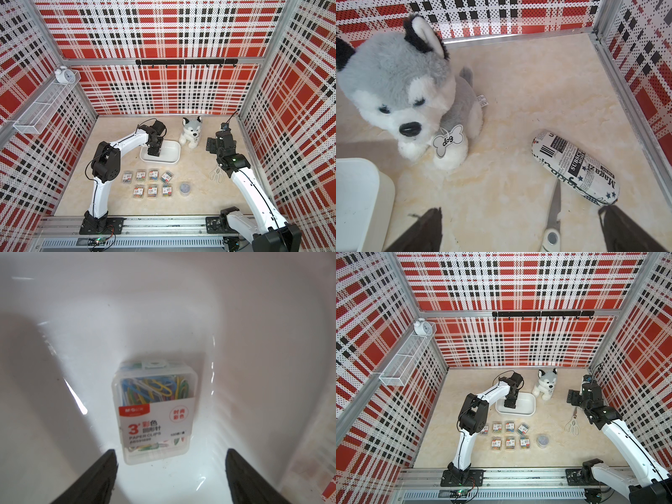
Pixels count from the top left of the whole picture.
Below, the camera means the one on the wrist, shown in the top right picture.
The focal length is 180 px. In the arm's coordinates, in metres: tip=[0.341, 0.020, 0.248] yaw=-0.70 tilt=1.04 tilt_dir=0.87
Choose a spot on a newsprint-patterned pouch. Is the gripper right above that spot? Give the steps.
Newsprint-patterned pouch: at (573, 167)
Going straight down, the gripper lands at: (521, 237)
Offset right in the image ≈ 0.088 m
Offset up in the image ≈ 0.093 m
Image right, in the arm's axes = (cos(yaw), sin(yaw)) = (cos(-0.70), sin(-0.70)) = (0.765, -0.644)
Image up, in the arm's axes = (-sin(yaw), cos(yaw)) = (0.644, 0.765)
Move = offset right * image right + offset up * image up = 0.088 * (0.765, -0.644) + 0.093 * (0.644, 0.765) = (0.127, 0.014) m
Goal = tip + move = (0.341, 0.020) + (0.127, 0.014) = (0.468, 0.034) m
Distance to move = sqrt(0.127^2 + 0.014^2) = 0.128 m
Lined up (within 0.02 m)? 0.128 >= 0.02, so no
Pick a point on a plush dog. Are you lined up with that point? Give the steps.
Plush dog: at (403, 89)
Going straight down, the gripper lands at: (521, 237)
Offset right in the image ≈ -0.119 m
Offset up in the image ≈ 0.112 m
Image right, in the arm's axes = (cos(yaw), sin(yaw)) = (cos(-0.70), sin(-0.70)) = (0.765, -0.644)
Image up, in the arm's axes = (-sin(yaw), cos(yaw)) = (0.644, 0.765)
Move = offset right * image right + offset up * image up = -0.119 * (0.765, -0.644) + 0.112 * (0.644, 0.765) = (-0.019, 0.162) m
Goal = tip + move = (0.341, 0.020) + (-0.019, 0.162) = (0.322, 0.182) m
Distance to move = sqrt((-0.019)^2 + 0.162^2) = 0.163 m
Lined up (within 0.02 m)? 0.163 >= 0.02, so no
